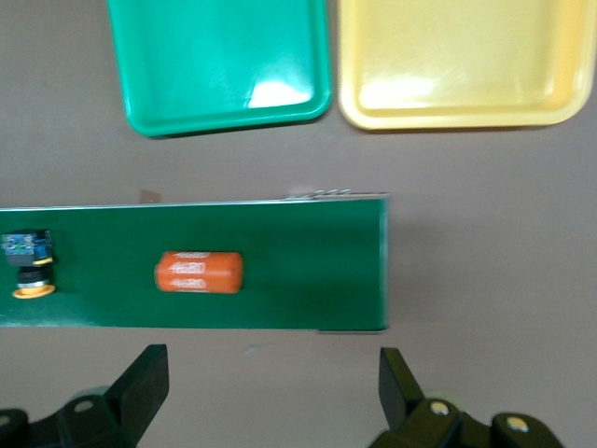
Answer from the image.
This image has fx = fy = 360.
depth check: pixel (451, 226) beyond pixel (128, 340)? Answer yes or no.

no

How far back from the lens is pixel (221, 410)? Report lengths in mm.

It's 529 millimetres away.

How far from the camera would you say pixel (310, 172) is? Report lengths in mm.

I'd say 454 millimetres.

